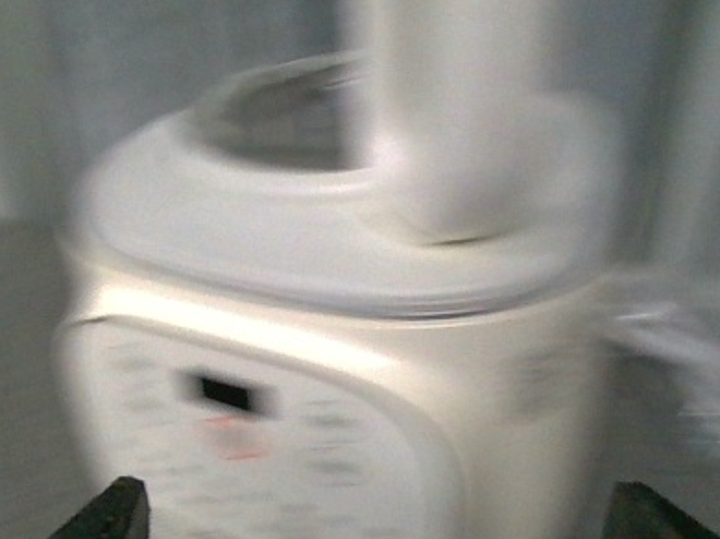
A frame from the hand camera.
Operator: In three-dimensional space, how far apart are pixel x=719, y=307 and pixel x=168, y=347? [cm]
Robot: 32.2cm
Operator: Judge whether pixel x=719, y=307 lies more than 31cm away from the camera.
Robot: yes
Operator: Tell me the distance from the viewpoint to pixel x=479, y=154. [cm]
Robot: 19.9cm
Operator: Compute the depth of pixel x=98, y=338 in camera coordinates. [cm]
Robot: 21.8cm
